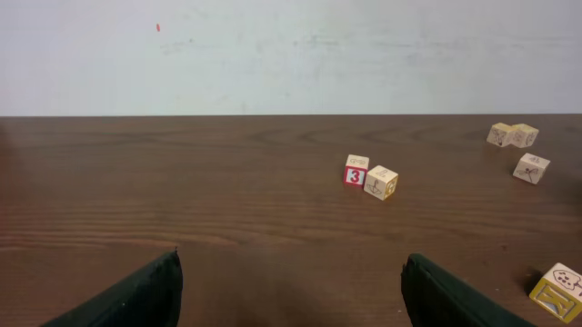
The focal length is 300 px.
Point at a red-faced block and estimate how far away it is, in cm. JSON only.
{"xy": [356, 163], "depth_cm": 39.9}
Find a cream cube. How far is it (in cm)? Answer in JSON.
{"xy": [383, 177], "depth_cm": 37.3}
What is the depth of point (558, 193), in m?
0.400
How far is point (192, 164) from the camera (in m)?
0.456
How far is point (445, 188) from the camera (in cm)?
40.7
